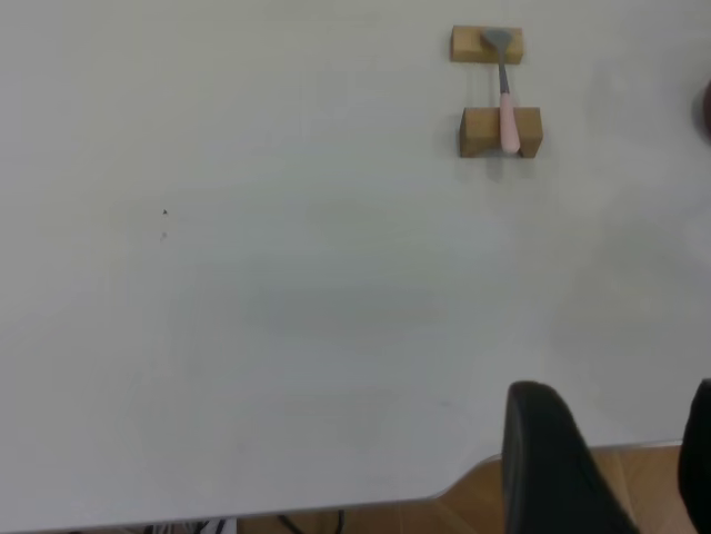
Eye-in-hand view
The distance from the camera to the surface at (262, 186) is 552 millimeters.
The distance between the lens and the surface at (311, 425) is 467 millimeters.
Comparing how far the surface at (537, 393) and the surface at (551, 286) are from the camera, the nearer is the surface at (537, 393).
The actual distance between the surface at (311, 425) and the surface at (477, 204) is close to 219 millimeters.
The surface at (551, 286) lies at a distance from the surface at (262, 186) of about 240 millimeters.
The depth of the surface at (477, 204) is 545 millimeters.
